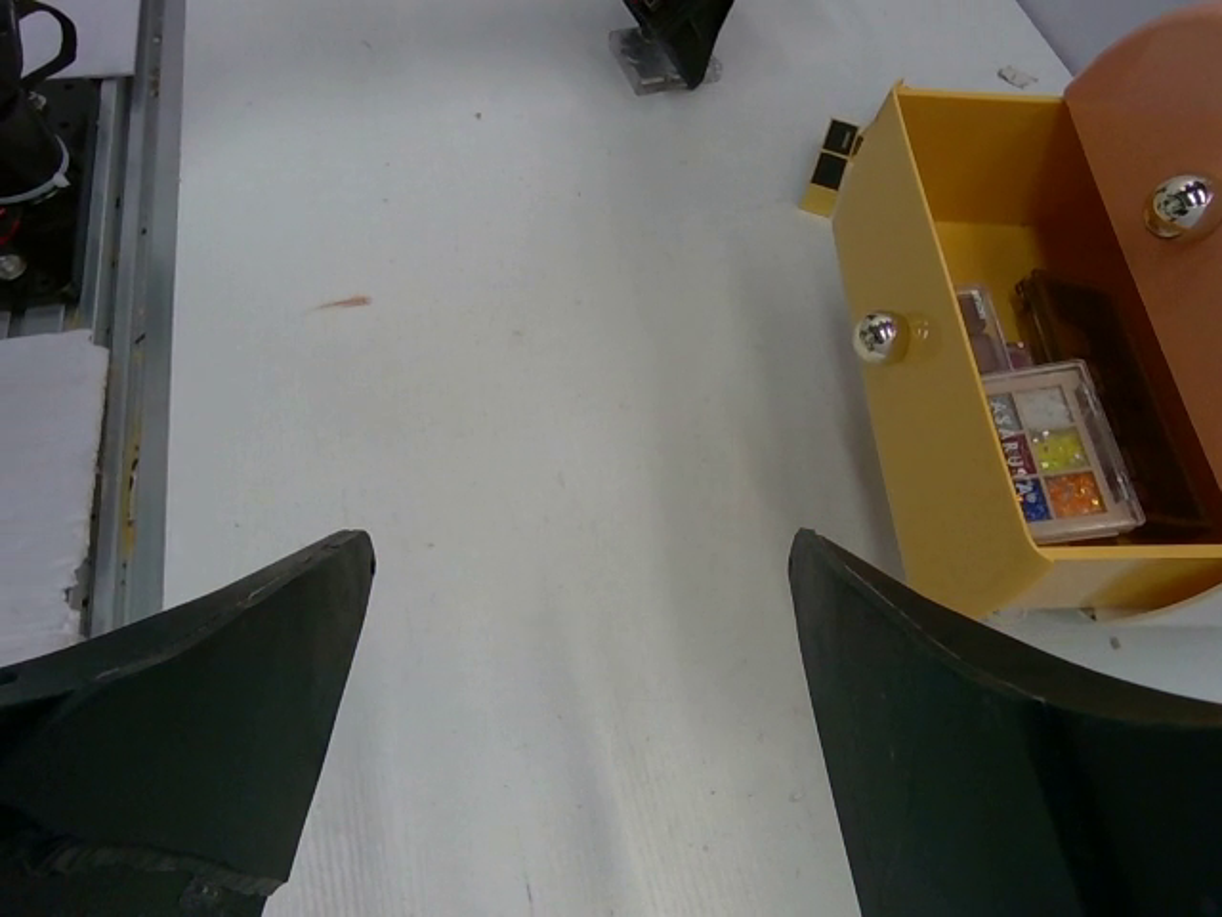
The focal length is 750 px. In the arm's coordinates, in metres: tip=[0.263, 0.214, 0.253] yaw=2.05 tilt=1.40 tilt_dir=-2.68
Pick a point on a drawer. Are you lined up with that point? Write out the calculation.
Drawer: pixel (969, 190)
Spot straight below the gripper: (550, 748)
Error right in the image ≈ 0.194 m
Error up in the image ≈ 0.245 m
Image right, in the arm's axes = (cos(yaw), sin(yaw)) = (cos(2.05), sin(2.05)) = (-0.461, 0.887)
Image up, in the arm's axes = (-sin(yaw), cos(yaw)) = (-0.887, -0.461)
Move = error right × image right + error up × image up = 0.194 × (-0.461, 0.887) + 0.245 × (-0.887, -0.461) = (-0.307, 0.059) m
Goal = tip + move = (0.263, 0.214) + (-0.307, 0.059) = (-0.044, 0.273) m
Distance to move = √((-0.307)² + 0.059²) = 0.313 m
Lined up (within 0.02 m)? 0.313 ≥ 0.02, so no
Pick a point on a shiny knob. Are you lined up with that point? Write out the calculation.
Shiny knob: pixel (1180, 211)
Spot straight below the gripper: (550, 748)
Error right in the image ≈ 0.201 m
Error up in the image ≈ 0.141 m
Image right, in the arm's axes = (cos(yaw), sin(yaw)) = (cos(2.05), sin(2.05)) = (-0.461, 0.887)
Image up, in the arm's axes = (-sin(yaw), cos(yaw)) = (-0.887, -0.461)
Move = error right × image right + error up × image up = 0.201 × (-0.461, 0.887) + 0.141 × (-0.887, -0.461) = (-0.218, 0.113) m
Goal = tip + move = (0.263, 0.214) + (-0.218, 0.113) = (0.045, 0.327) m
Distance to move = √((-0.218)² + 0.113²) = 0.246 m
Lined up (within 0.02 m)? 0.246 ≥ 0.02, so no
